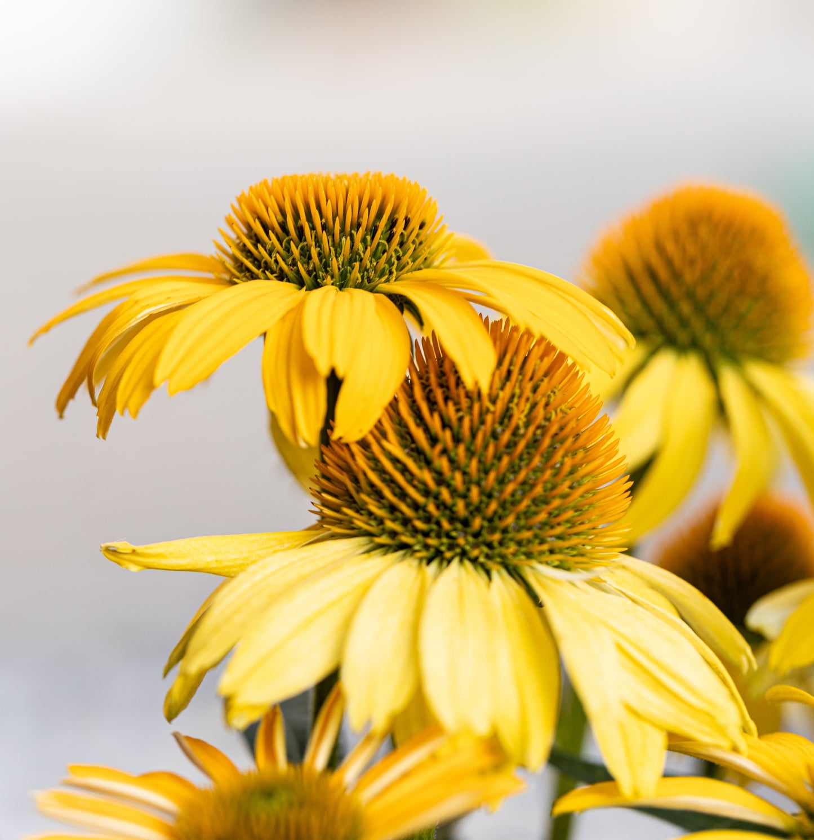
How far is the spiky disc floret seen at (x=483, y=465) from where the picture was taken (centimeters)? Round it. Approximately 18 cm.
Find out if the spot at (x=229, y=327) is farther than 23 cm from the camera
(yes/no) No.
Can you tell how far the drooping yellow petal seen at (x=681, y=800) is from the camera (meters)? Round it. The depth is 0.17 m.
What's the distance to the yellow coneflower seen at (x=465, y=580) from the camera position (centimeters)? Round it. Approximately 18 cm.
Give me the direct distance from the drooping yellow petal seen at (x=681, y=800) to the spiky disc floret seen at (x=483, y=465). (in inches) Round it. I'd say 2 in.
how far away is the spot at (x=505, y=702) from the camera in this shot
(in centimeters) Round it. It's 16 cm away.
